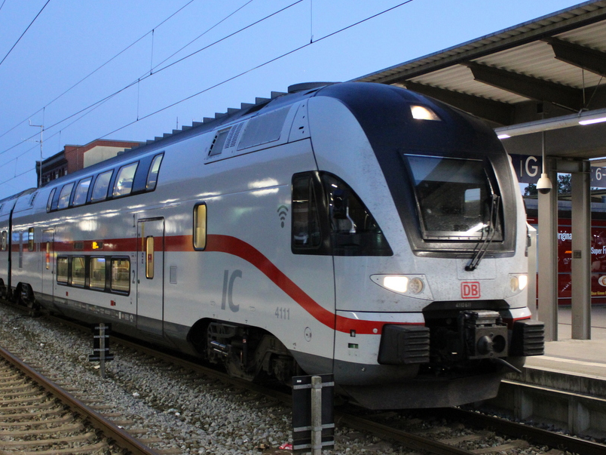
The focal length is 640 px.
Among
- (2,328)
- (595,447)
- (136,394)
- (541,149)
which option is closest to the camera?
(595,447)

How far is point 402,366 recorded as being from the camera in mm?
5660

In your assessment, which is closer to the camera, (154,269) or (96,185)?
(154,269)

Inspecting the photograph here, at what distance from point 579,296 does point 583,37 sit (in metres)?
4.63

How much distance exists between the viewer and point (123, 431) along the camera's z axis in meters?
6.18

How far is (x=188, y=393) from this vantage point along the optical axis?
8.16 metres

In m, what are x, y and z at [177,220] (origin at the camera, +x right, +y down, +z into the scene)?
(-1.71, -0.09, 8.66)

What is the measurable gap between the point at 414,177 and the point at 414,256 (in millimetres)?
763

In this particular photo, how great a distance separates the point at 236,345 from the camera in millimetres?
7342

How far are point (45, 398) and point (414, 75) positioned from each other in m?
6.94

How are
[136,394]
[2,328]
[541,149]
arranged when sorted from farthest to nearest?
[2,328] → [541,149] → [136,394]

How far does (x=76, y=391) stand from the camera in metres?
8.38

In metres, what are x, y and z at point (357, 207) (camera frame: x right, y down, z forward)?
(0.49, -0.18, 5.74)

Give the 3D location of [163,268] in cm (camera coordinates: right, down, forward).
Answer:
(-198, 58, 900)

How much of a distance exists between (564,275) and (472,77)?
882 cm

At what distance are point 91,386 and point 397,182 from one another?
5.46m

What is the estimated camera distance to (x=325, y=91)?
6.57 m

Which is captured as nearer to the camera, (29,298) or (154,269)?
(154,269)

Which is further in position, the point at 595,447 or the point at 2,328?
the point at 2,328

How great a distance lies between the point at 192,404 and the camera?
25.3ft

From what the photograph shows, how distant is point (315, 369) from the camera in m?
6.01

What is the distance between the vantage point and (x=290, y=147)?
6493 mm

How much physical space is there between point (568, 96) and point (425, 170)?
5.80 m
